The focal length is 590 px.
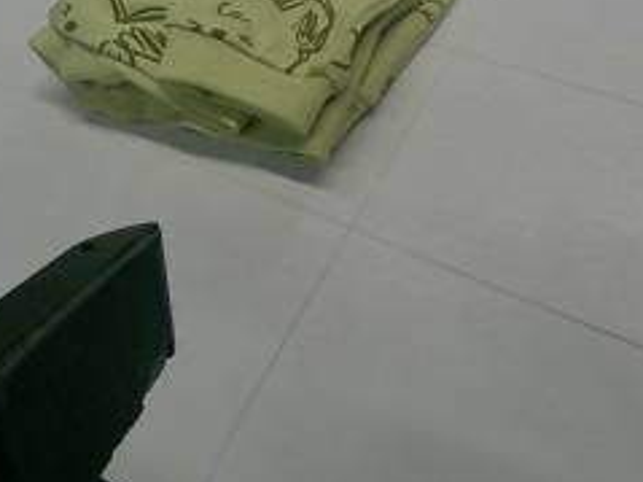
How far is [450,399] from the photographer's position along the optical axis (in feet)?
0.592

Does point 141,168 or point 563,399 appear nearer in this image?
point 563,399

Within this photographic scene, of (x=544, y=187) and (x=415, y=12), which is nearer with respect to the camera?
(x=544, y=187)

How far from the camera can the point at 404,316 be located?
195 millimetres

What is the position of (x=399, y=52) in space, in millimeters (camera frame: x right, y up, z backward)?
(32, 77, -234)

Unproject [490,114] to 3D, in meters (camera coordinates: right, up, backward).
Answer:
(0.067, 0.050, -0.222)

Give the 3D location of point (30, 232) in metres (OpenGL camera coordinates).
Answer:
(-0.112, 0.004, -0.245)

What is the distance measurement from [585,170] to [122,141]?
0.615ft

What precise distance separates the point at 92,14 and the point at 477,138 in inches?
6.22

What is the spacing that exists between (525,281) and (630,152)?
0.216ft

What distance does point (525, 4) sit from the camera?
0.798 feet

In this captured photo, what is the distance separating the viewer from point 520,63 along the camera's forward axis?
0.755ft

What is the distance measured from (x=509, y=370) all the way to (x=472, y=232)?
0.050 metres

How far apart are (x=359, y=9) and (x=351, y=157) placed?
0.188 feet

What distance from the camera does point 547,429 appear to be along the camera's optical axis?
0.557ft

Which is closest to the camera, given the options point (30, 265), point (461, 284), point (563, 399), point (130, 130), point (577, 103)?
point (563, 399)

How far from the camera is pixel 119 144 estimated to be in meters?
0.256

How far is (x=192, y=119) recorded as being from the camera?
230 millimetres

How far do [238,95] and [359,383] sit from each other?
10.8cm

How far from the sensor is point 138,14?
0.783 feet

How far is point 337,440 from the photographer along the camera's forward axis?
0.184 m

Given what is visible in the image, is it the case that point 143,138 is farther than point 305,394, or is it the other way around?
point 143,138

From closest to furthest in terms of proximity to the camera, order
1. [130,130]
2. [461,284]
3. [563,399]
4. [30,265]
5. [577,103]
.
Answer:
1. [563,399]
2. [461,284]
3. [577,103]
4. [30,265]
5. [130,130]
